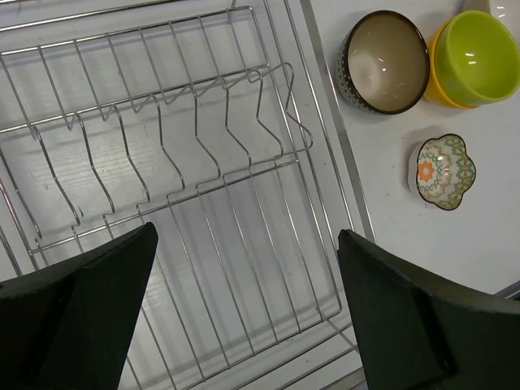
In this wrist-cam shot, is the dish rack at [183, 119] on the left or the right side of the fingers? Answer in a sentence. -> To center on the dish rack, the arm must translate left.
left or right of the gripper, the scalloped patterned bowl at [441, 168]? Answer in a sentence. -> With respect to the fingers, the scalloped patterned bowl at [441, 168] is located on the right.
how much left or right till im lined up with the brown bowl at [383, 58]
Answer in a sentence. -> Seen from the wrist camera, the brown bowl at [383, 58] is offset from the fingertips by 6.2 in right.
what's the side-to-side gap from the fingers to the orange bowl at [434, 93]
Answer in a sentence. -> The left/right displacement of the orange bowl at [434, 93] relative to the tool tip is 8.6 in right.
Given the gripper's current pointing direction, how far ahead of the fingertips is the orange bowl at [434, 93]? Answer in a sentence. -> Ignoring sideways offset, the orange bowl at [434, 93] is ahead of the fingertips along the gripper's pointing direction by 10.5 in.
how far left-right is the lime-green bowl at [477, 56] relative to the hand
Answer in a sentence. -> The side-to-side move that centers the gripper on the lime-green bowl at [477, 56] is 11.0 in right.
